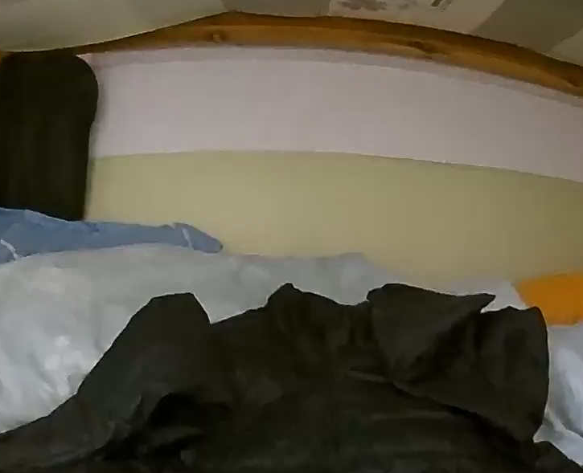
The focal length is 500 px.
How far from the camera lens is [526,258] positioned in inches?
44.51

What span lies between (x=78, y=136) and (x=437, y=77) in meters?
0.892

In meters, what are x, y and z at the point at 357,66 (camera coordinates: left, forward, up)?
(-0.172, 1.189, 0.432)

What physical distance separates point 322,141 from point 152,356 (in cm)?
79.2

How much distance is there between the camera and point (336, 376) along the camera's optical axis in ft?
1.920

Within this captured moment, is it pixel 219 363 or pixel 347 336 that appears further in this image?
pixel 347 336

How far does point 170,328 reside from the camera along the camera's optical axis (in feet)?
1.687

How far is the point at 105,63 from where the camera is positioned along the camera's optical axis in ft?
3.780

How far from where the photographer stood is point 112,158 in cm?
112.2

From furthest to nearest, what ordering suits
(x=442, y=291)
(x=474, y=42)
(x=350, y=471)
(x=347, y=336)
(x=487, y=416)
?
(x=474, y=42), (x=442, y=291), (x=347, y=336), (x=487, y=416), (x=350, y=471)

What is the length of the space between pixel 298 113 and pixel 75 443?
926 mm

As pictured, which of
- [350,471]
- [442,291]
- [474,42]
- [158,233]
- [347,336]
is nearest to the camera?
[350,471]

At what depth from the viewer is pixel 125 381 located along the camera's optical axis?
1.497ft

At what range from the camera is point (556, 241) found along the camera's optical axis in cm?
114.6

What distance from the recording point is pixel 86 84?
109.4 centimetres

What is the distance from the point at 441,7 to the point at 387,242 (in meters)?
0.555

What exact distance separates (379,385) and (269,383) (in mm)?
132

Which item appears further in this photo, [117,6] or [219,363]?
[117,6]

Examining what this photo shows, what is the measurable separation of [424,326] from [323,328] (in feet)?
0.484

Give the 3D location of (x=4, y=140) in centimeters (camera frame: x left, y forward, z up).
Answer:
(67.5, 104.9, 27.1)

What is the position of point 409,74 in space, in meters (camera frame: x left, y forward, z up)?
(-0.304, 1.194, 0.422)

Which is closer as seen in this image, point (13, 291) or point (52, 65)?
point (13, 291)

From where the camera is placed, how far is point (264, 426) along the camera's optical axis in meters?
0.501
